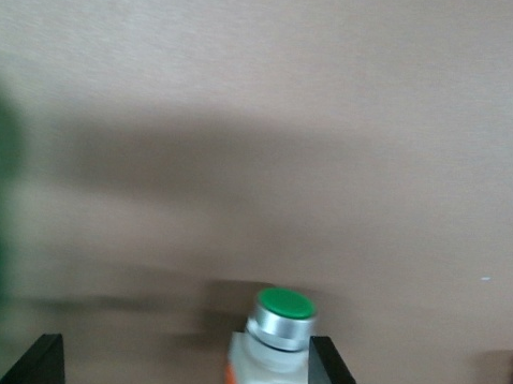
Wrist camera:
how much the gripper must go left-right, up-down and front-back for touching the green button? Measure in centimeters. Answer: right: 4.3 cm / up: 0.9 cm / forward: 2.0 cm
